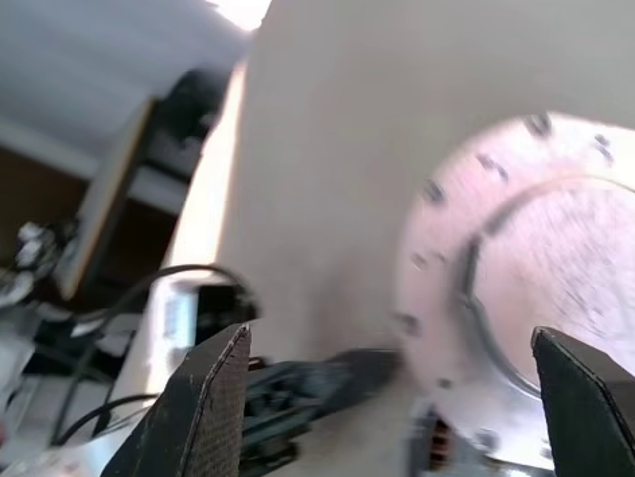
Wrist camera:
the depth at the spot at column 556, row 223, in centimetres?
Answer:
approximately 11.8 centimetres
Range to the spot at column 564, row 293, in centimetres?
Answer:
approximately 11.5 centimetres
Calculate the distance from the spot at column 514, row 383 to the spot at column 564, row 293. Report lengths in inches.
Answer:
approximately 0.9 inches
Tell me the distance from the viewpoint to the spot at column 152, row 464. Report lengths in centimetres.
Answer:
approximately 6.8 centimetres
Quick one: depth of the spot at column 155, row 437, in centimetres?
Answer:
approximately 7.1 centimetres
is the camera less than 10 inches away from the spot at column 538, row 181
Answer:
yep
